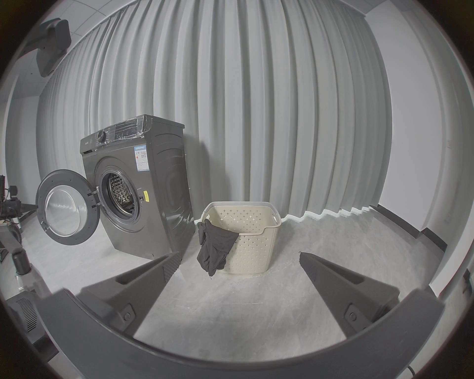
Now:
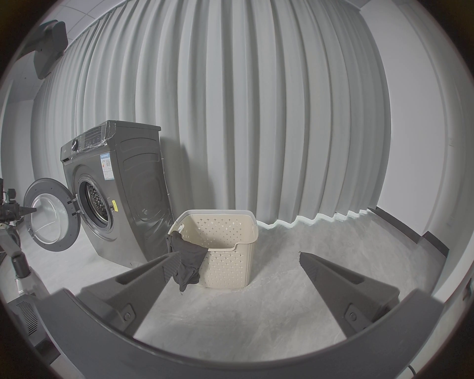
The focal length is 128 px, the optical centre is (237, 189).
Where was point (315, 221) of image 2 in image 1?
[322, 216]
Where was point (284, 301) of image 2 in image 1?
[300, 283]
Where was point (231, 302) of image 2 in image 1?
[254, 285]
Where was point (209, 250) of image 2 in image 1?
[240, 235]
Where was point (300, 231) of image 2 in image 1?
[308, 225]
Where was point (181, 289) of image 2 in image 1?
[211, 274]
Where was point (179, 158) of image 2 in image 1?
[198, 155]
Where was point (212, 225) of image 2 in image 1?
[234, 216]
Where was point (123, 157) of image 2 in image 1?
[157, 150]
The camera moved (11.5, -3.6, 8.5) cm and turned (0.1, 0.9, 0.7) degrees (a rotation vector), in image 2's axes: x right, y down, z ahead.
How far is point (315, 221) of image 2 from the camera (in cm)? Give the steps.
Same point in image 1: (322, 216)
Lens distortion: too large to triangulate
Depth ≈ 112.6 cm
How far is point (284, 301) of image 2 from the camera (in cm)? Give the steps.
Same point in image 1: (300, 283)
Lens distortion: too large to triangulate
Depth ≈ 48.8 cm
